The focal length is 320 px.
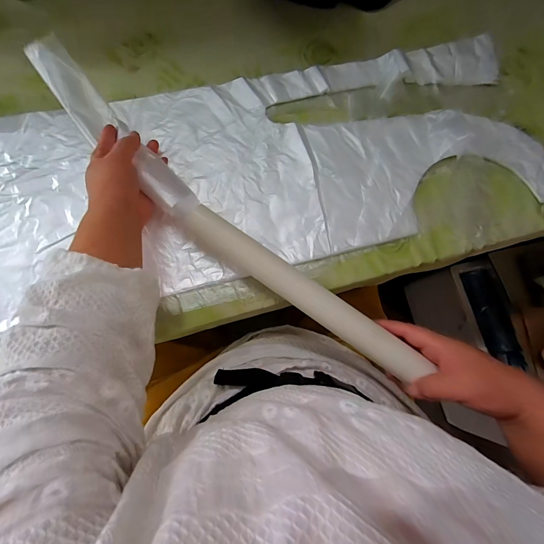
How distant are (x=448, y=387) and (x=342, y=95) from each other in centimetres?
43.0

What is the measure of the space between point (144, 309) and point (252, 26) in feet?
1.67

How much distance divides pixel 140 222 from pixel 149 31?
368 mm

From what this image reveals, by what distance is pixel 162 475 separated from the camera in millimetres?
245

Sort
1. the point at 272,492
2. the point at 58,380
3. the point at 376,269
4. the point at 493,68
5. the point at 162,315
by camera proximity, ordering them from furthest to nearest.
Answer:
1. the point at 493,68
2. the point at 376,269
3. the point at 162,315
4. the point at 58,380
5. the point at 272,492

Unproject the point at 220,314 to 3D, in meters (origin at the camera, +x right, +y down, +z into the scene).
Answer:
(-0.068, 0.053, 0.411)

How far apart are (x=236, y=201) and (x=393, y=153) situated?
0.25 metres

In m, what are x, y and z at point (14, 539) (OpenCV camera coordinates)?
(-0.133, 0.137, 0.163)

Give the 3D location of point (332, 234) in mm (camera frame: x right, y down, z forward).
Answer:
(83, -54, 443)

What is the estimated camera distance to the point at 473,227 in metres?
0.47

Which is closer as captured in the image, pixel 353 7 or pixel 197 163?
pixel 197 163

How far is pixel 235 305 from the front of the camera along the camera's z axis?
41.6 cm

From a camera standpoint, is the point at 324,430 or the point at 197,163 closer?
the point at 324,430

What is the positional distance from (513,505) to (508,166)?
453 millimetres

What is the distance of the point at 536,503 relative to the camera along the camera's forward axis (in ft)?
0.77

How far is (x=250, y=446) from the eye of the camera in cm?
24.1

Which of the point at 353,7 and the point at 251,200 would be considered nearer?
the point at 251,200

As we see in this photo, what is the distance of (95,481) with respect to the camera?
199 mm

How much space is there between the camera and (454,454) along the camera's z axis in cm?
25.1

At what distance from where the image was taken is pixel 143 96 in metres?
0.47

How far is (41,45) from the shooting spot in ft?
1.26

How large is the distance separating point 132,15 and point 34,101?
0.717ft

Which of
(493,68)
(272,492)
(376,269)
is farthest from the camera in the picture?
(493,68)
